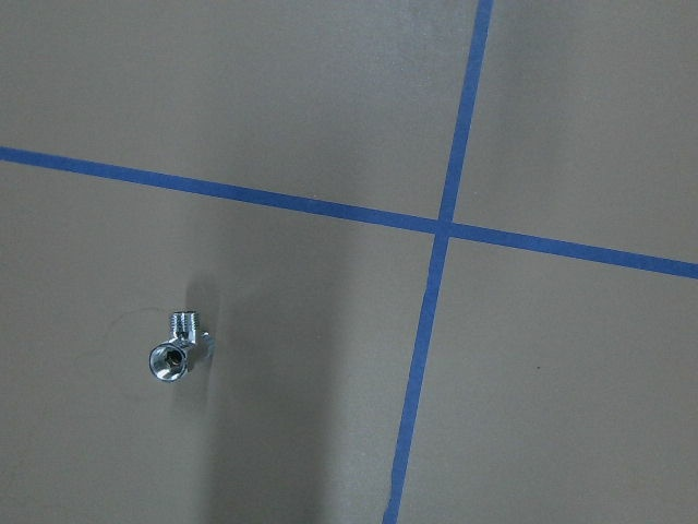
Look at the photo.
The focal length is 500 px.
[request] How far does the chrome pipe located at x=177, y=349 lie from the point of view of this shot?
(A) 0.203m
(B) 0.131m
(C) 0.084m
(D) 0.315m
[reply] D
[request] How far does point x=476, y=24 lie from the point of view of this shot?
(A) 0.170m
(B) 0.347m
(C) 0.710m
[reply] B
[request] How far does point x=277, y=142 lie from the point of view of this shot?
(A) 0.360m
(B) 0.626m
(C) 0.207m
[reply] A
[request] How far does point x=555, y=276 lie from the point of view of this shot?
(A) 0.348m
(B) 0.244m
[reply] A
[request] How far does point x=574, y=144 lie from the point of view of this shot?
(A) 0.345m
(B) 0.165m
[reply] A
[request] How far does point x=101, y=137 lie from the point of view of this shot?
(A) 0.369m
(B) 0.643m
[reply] A
